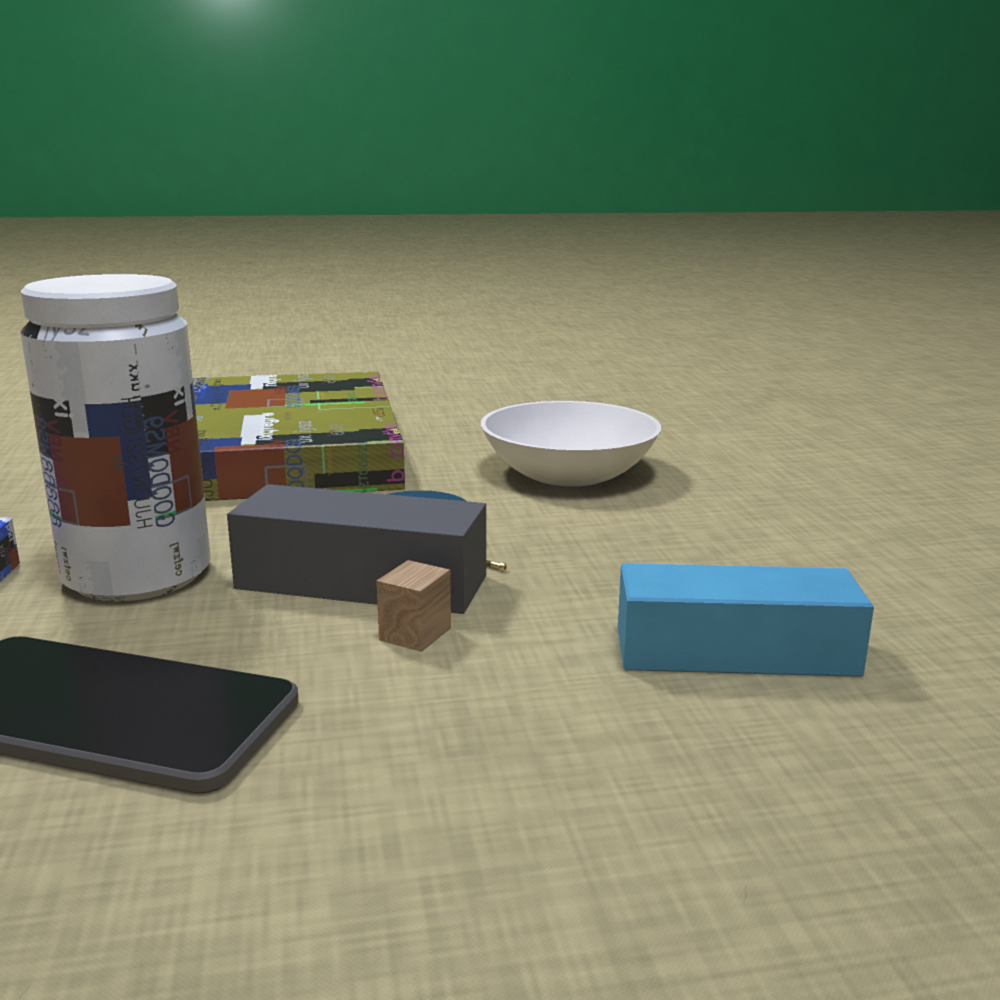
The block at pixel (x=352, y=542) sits forty-seven centimetres from the camera.
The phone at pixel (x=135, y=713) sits thirty-seven centimetres from the camera.
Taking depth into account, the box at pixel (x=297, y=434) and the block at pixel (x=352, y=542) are nineteen centimetres apart.
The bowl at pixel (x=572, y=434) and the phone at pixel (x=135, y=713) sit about forty centimetres from each other.
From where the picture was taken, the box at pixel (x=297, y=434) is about sixty-four centimetres away.
